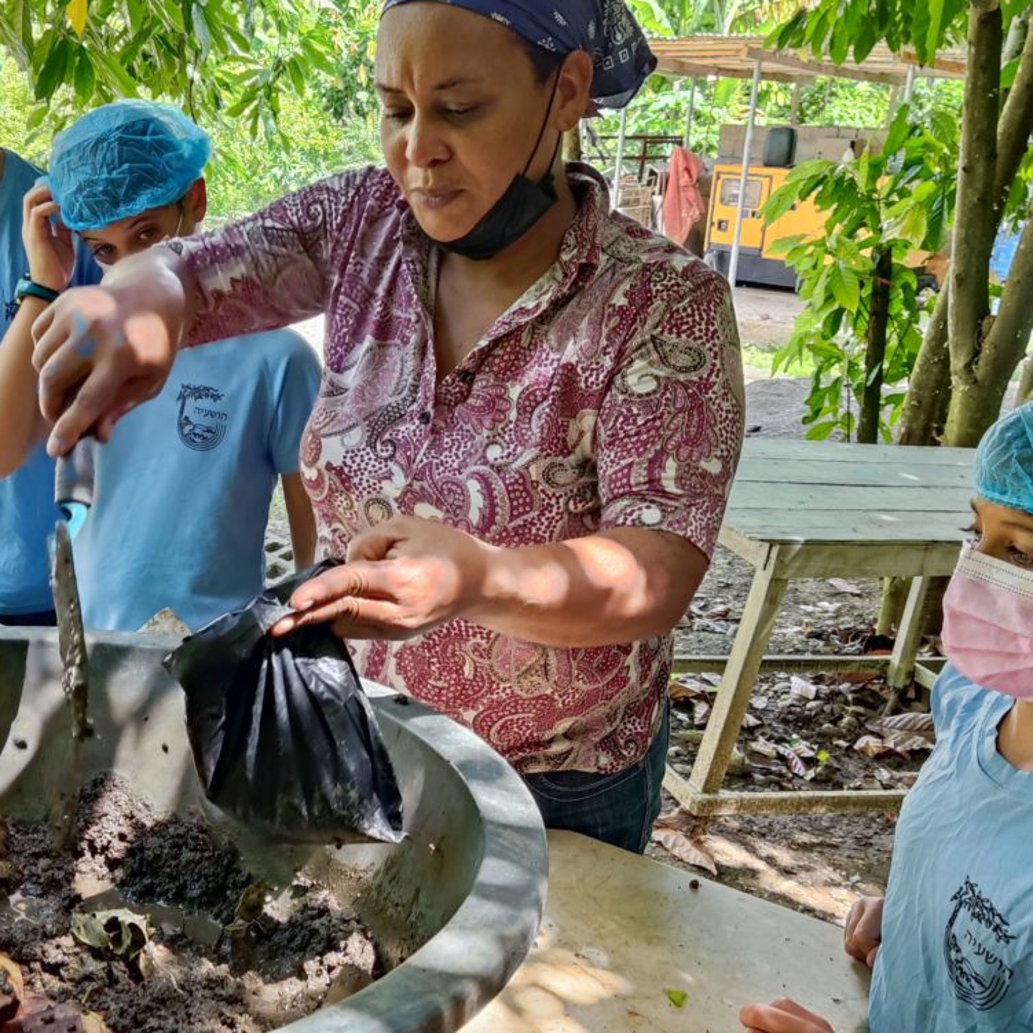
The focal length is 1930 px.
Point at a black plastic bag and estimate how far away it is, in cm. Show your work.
Position in the image: (286, 726)
Endpoints: (216, 619), (356, 838)
Size in pixels = √((356 - 216)² + (838 - 619)²) = 260 px
Physical size ≈ 16.7 cm
Depth = focal length · physical size / size in pixels = 1930 · 16.7 / 260 = 124.0 cm
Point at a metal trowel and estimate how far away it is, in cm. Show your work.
Position in the image: (70, 634)
Endpoints: (65, 846), (87, 435)
Size in pixels = √((87 - 65)² + (846 - 435)²) = 412 px
Physical size ≈ 28.9 cm
Depth = focal length · physical size / size in pixels = 1930 · 28.9 / 412 = 135.4 cm
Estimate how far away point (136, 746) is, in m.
1.432
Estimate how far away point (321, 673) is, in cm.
123.7
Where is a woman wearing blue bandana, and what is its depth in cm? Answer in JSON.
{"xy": [477, 376], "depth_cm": 146.5}
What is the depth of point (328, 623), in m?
1.225
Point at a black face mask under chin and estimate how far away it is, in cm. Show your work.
Position in the image: (510, 208)
Endpoints: (473, 262), (561, 69)
Size in pixels = √((561 - 473)² + (262 - 69)²) = 212 px
Physical size ≈ 15.9 cm
Depth = focal length · physical size / size in pixels = 1930 · 15.9 / 212 = 144.8 cm
